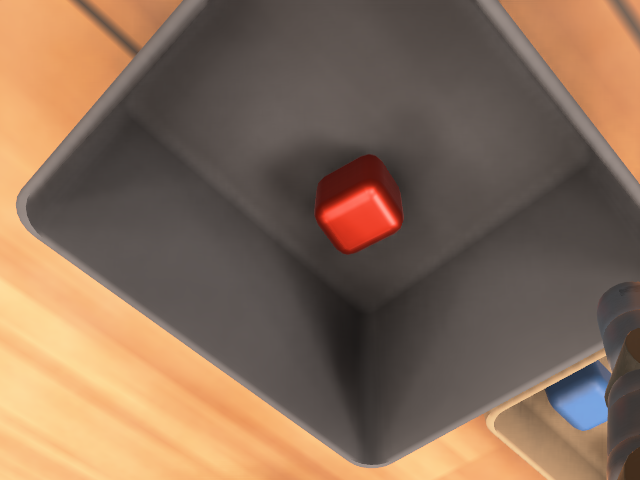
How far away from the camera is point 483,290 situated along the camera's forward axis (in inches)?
8.61

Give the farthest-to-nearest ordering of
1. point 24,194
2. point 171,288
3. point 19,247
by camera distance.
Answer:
point 19,247, point 171,288, point 24,194

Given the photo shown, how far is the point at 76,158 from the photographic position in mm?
179

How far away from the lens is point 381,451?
202 millimetres

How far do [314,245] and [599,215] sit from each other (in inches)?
4.27

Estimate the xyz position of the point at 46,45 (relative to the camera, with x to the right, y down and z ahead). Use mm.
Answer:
(-98, -70, 216)

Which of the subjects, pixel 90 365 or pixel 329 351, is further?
pixel 90 365

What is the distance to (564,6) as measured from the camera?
7.92 inches

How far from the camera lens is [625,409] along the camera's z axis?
9.3 cm

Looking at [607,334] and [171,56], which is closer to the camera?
[607,334]

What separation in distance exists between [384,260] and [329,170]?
0.048 m

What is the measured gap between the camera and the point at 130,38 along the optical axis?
21.3 centimetres

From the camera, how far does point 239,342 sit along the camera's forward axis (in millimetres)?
189

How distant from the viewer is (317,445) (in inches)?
12.92

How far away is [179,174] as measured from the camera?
0.222 meters

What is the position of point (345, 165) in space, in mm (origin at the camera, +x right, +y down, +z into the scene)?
(9, -28, 224)

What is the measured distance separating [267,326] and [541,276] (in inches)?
3.68

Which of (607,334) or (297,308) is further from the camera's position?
(297,308)

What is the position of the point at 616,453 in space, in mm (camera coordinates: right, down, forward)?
(43, 31, 88)

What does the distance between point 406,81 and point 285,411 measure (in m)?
0.119

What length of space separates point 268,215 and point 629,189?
0.139 meters

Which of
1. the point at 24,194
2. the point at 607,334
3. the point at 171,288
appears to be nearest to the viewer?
the point at 607,334
